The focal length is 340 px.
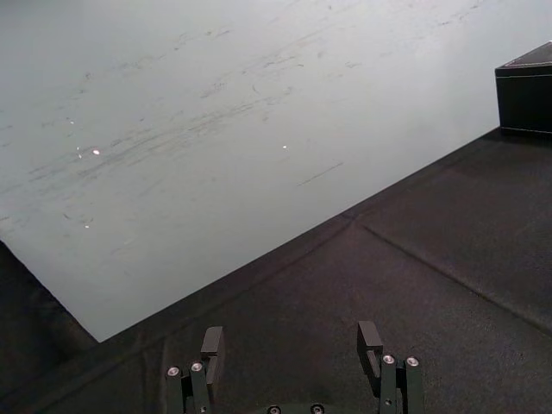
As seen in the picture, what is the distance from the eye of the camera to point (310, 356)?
0.35 meters

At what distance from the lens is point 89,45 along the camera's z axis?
1.850 feet

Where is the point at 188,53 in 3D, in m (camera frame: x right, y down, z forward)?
(-0.157, -0.267, 0.589)

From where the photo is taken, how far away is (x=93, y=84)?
0.58 m

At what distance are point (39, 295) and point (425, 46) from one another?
0.89 m

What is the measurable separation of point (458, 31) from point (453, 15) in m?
0.03

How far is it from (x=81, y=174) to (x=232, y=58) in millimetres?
339

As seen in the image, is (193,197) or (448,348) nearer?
(448,348)

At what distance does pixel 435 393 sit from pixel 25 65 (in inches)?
28.42

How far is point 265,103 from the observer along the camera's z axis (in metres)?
0.64

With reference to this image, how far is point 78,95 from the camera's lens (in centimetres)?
57.6

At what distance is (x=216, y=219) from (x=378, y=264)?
0.35 metres

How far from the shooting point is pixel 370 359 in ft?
0.49

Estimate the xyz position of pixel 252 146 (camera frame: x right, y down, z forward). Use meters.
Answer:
(-0.051, -0.117, 0.656)

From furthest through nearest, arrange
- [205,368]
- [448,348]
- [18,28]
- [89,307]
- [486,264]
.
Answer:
[89,307] → [18,28] → [486,264] → [448,348] → [205,368]

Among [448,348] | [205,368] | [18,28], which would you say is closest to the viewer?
[205,368]

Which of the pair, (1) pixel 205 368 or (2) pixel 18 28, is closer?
(1) pixel 205 368

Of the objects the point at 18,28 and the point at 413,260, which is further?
the point at 18,28

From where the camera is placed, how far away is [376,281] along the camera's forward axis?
1.351ft

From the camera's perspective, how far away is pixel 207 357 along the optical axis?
0.17 m

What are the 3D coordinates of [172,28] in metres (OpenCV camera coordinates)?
(-0.181, -0.304, 0.576)

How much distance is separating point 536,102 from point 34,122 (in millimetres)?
805

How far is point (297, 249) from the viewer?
1.777ft
